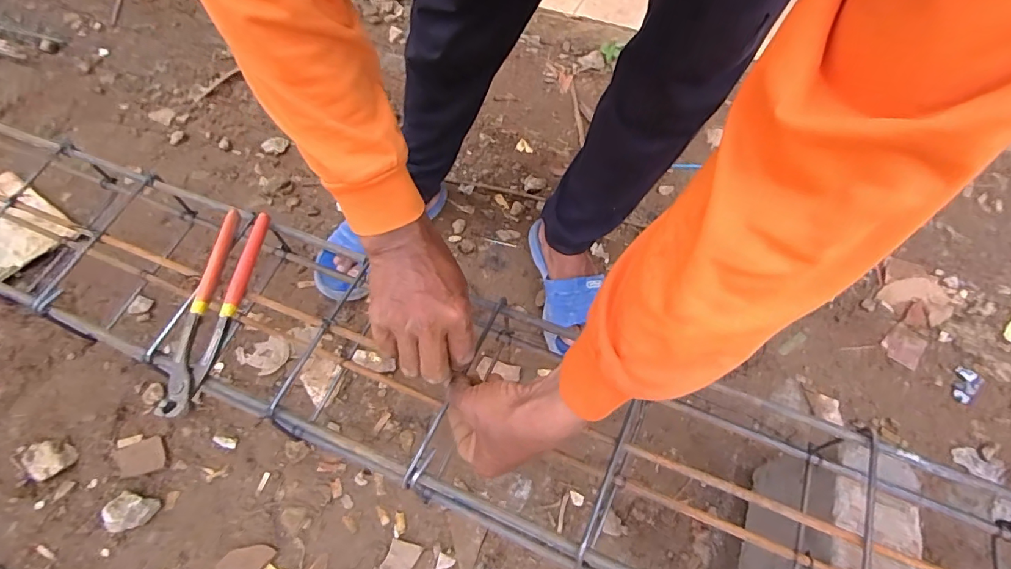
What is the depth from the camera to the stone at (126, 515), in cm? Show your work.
Edge pixels: (108, 532), (156, 498)
Actual size across the line of sight ~ 7.1 cm
Size in pixels = sqrt((156 - 108)**2 + (532 - 498)**2) = 59 px
Focal length ~ 470 px
Distance from the camera = focal length * actual size / size in pixels = 470 * 7.1 / 59 = 56.6 cm
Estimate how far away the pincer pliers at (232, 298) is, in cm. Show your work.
Edge pixels: (258, 215), (178, 415)
Actual size across the line of sight ~ 21.5 cm
Size in pixels = sqrt((258 - 178)**2 + (415 - 215)**2) = 215 px
Distance from the camera = focal length * actual size / size in pixels = 470 * 21.5 / 215 = 47.0 cm
